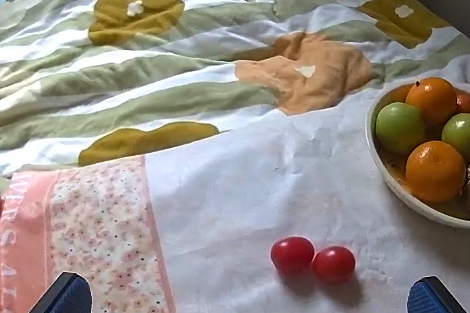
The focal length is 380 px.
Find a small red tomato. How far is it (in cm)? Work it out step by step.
Location: (291, 255)
Edge pixels: (270, 258), (314, 252)
Size in pixels = √((314 − 270)² + (258 − 252)²) = 44 px
Actual size ≈ 3.6 cm
Depth = focal length × actual size ÷ size in pixels = 380 × 3.6 ÷ 44 = 31.1 cm
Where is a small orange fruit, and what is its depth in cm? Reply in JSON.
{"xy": [434, 167], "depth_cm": 30.5}
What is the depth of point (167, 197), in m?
0.353
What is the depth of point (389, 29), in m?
0.842
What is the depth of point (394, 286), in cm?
28.9
